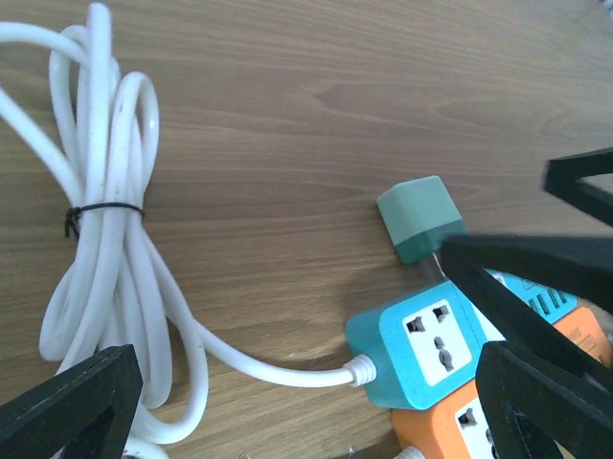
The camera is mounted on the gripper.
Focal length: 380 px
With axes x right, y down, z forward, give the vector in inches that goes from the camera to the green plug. (2.5, -0.5, 8.5)
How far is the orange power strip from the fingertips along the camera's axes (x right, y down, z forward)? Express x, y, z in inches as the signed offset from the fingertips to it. (2.6, 2.2, 3.0)
